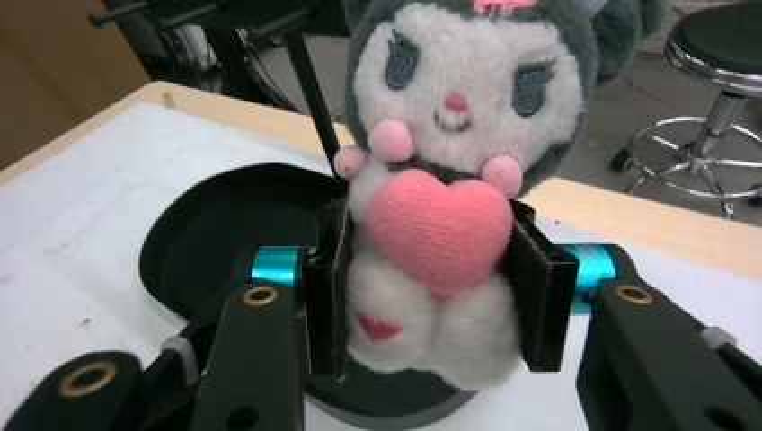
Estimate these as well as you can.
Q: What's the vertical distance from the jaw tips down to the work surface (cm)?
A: 15.9
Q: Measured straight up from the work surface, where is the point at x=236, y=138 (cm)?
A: 0.0
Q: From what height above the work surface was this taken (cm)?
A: 24.6
